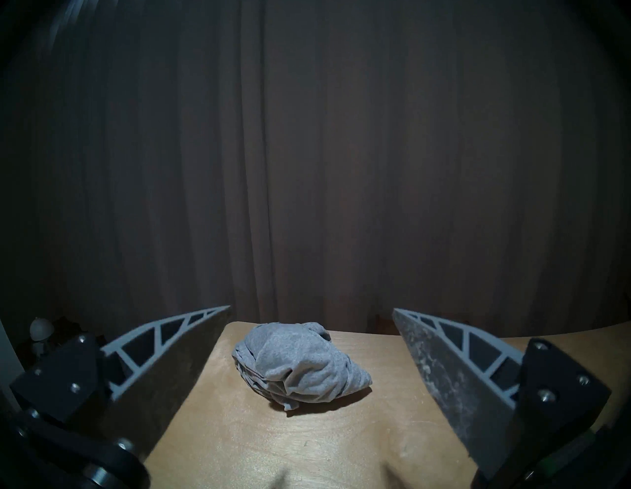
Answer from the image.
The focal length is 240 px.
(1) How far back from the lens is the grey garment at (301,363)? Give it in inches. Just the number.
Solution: 9.1
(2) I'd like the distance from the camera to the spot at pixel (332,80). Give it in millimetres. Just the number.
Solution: 760
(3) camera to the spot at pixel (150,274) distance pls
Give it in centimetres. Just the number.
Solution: 107.6
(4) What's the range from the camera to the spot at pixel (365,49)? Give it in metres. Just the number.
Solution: 0.700
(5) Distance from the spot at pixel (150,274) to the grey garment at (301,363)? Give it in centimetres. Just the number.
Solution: 113.6
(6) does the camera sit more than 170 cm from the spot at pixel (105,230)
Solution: No.
